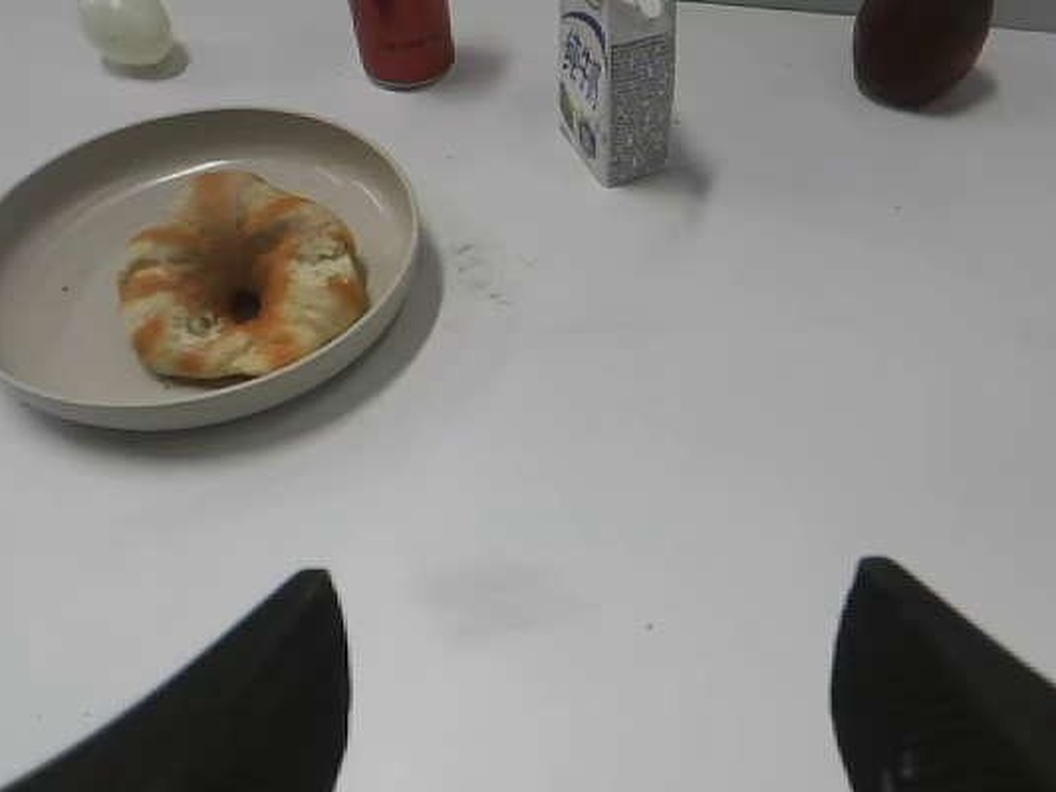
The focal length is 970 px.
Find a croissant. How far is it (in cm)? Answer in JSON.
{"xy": [241, 270], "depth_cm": 45.1}
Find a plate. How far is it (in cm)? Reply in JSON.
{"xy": [46, 221], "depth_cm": 47.9}
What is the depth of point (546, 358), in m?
0.436
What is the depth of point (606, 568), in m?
0.368
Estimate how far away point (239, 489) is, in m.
0.400
